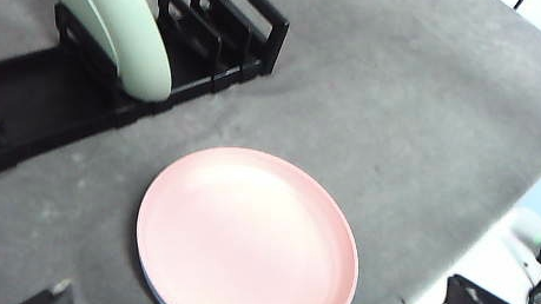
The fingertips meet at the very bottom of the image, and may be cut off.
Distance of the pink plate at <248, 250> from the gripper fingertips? approx 367 millimeters
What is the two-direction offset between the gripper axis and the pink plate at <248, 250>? left by 13 millimeters, then down by 172 millimeters
